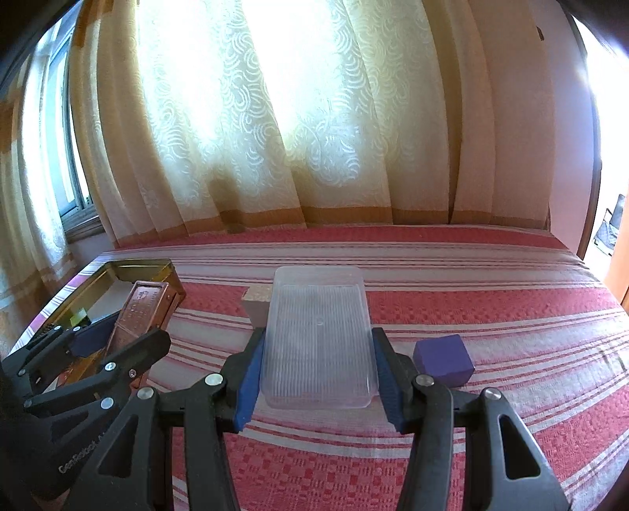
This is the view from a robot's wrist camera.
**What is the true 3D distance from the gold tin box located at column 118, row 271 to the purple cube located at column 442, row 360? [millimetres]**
approx 469 mm

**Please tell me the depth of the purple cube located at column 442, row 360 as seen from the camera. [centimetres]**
14.9 cm from the camera.

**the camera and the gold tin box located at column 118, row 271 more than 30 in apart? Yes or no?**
no

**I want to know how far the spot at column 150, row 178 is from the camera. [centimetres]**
Around 38.3 cm.

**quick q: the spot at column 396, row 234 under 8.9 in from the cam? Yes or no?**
no

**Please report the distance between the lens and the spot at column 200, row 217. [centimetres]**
I'd say 43.4 cm.

